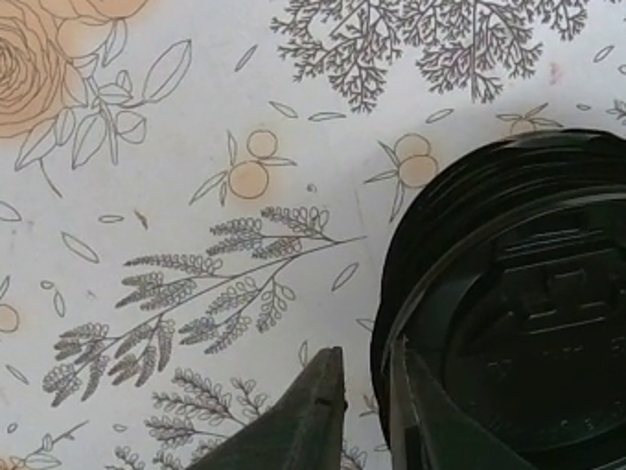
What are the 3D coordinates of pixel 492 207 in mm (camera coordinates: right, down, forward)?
(41, -6, 164)

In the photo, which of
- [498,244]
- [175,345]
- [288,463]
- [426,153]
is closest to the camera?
[288,463]

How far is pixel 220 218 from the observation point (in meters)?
0.211

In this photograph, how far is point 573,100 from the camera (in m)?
0.190

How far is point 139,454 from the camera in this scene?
232mm

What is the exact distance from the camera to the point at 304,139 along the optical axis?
203 millimetres

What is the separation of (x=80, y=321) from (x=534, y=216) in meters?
0.141

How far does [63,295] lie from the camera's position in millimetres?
224

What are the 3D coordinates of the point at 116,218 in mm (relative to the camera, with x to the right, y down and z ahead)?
(-57, -5, 216)

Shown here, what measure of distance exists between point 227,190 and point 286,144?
2.2 centimetres

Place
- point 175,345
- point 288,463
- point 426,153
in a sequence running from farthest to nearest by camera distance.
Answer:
1. point 175,345
2. point 426,153
3. point 288,463

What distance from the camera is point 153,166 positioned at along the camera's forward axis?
0.691 ft

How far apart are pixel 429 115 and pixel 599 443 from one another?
9.8cm

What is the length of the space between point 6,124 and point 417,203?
0.119 m

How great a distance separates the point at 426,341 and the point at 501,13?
0.088 meters

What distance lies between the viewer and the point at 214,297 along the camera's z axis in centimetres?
21.7

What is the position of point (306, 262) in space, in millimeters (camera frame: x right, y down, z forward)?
(-2, 8, 210)

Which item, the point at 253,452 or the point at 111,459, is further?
the point at 111,459

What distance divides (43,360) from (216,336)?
5.6 cm

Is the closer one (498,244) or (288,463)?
(288,463)

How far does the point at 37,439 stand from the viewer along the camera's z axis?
23.6 cm

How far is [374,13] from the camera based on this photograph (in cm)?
19.3

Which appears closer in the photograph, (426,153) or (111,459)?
(426,153)
